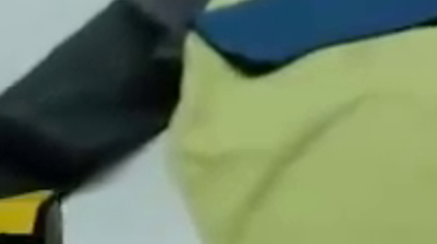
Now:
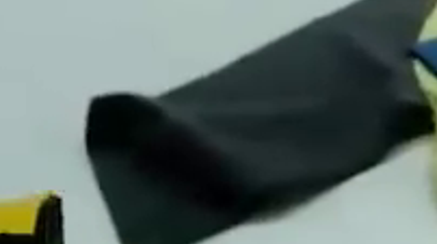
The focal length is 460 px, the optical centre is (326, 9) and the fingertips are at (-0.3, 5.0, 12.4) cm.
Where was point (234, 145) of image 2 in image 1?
[57, 130]
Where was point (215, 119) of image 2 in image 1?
[37, 109]
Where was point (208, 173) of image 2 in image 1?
[42, 160]
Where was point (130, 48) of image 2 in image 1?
out of view
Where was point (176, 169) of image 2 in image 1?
[22, 161]
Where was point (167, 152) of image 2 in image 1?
[7, 147]
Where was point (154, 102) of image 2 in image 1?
out of view
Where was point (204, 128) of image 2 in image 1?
[30, 119]
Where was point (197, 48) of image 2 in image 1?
[46, 36]
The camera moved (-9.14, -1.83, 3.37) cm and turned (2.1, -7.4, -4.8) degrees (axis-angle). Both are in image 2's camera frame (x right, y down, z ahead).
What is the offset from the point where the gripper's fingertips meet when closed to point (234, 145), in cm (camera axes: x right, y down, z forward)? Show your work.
Match in image 1: (57, 130)
Lens distortion: too large to triangulate
Depth by eye: about 25.4 cm
Right of the camera: about -5.3 cm
Down from the camera: about 7.9 cm
From the fingertips = (right, down, depth) - fingertips = (-5.3, 7.9, 25.4) - (-0.3, 5.0, 12.4) = (-5.0, 2.9, 13.0) cm
Between the fingers? no
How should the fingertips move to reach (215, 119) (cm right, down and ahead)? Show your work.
Match in image 1: (37, 109)
Lens distortion: too large to triangulate
Depth by eye: about 27.3 cm
Right of the camera: about -6.9 cm
Down from the camera: about 6.9 cm
From the fingertips = (right, down, depth) - fingertips = (-6.9, 6.9, 27.3) - (-0.3, 5.0, 12.4) = (-6.6, 1.9, 14.9) cm
Between the fingers? no
